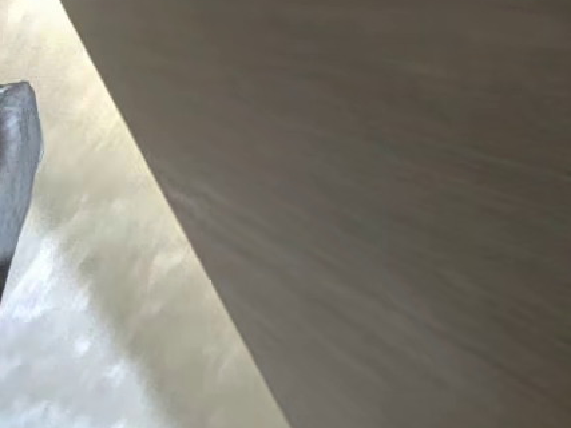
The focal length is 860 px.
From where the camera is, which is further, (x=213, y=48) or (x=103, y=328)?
(x=103, y=328)

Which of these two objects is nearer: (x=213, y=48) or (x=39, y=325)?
(x=213, y=48)

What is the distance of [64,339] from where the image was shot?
543 mm

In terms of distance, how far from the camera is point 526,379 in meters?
0.146

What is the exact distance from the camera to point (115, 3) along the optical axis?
19.9cm

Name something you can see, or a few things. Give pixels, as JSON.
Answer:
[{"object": "drawer", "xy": [376, 282]}]

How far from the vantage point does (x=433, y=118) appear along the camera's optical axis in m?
0.124

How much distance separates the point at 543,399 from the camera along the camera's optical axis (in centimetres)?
14.5

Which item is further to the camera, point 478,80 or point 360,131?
point 360,131

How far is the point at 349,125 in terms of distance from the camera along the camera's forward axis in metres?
0.145

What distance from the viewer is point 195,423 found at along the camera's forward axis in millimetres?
599

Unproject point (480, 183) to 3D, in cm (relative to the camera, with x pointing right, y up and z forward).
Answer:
(2.8, 0.5, 12.5)

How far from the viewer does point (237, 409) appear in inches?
24.00

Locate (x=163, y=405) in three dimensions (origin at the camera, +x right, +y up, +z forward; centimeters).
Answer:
(-8.2, -12.8, 58.5)

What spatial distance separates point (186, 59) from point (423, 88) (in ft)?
0.250

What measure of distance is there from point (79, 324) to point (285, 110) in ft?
1.357
